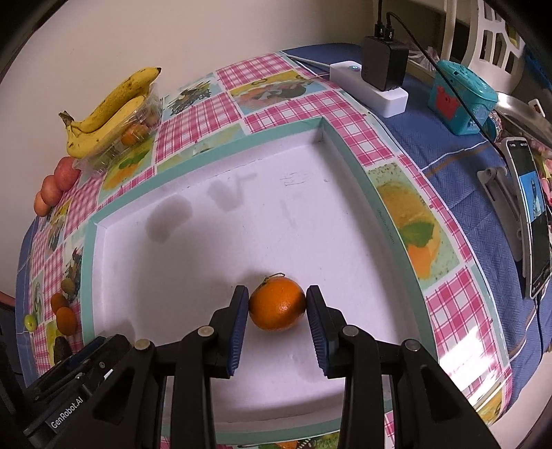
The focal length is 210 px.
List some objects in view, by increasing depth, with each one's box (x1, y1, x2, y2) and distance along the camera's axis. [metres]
1. white tray: [82, 119, 428, 444], 0.176 m
2. white power strip: [329, 61, 408, 118], 0.205 m
3. clear plastic container: [73, 84, 163, 177], 0.246 m

